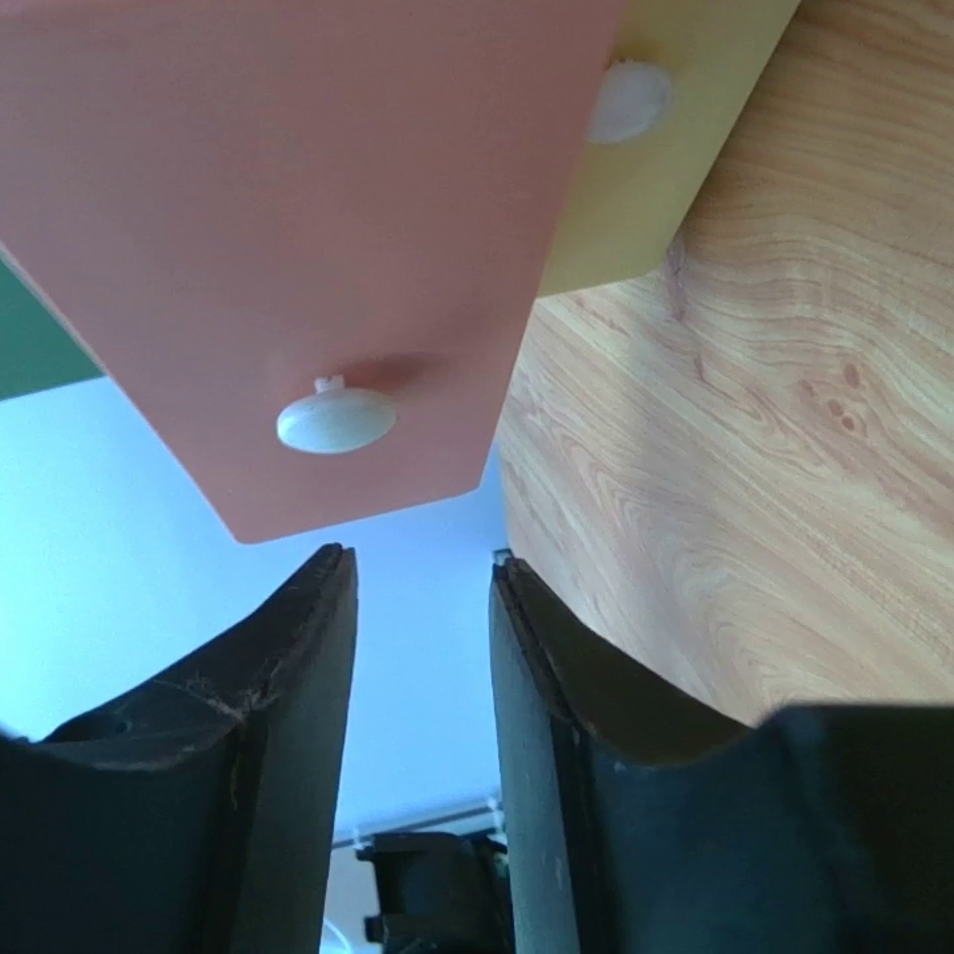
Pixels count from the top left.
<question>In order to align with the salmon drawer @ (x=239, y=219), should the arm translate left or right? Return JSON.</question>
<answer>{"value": "left"}</answer>
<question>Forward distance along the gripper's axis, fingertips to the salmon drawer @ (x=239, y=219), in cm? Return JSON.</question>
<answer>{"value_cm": 4.7}</answer>
